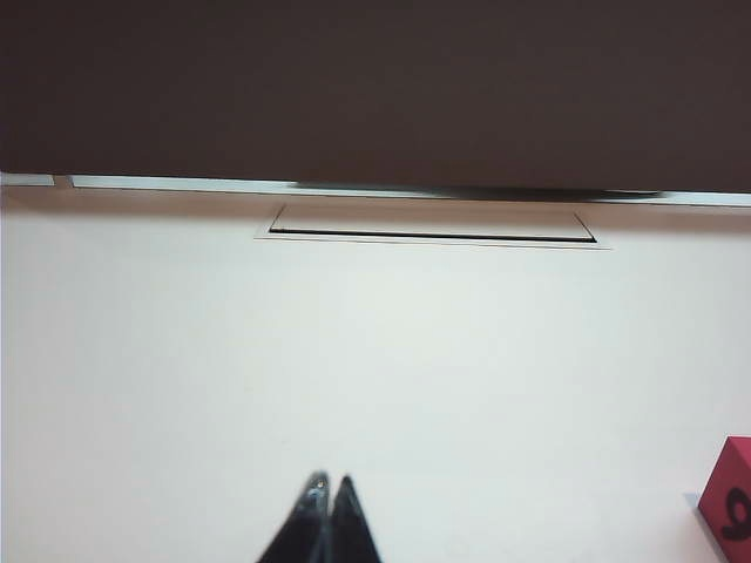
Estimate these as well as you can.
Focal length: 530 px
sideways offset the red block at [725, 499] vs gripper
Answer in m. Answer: Probably 0.179 metres right.
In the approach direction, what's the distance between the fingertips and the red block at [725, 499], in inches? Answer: 4.7 inches from the fingertips.
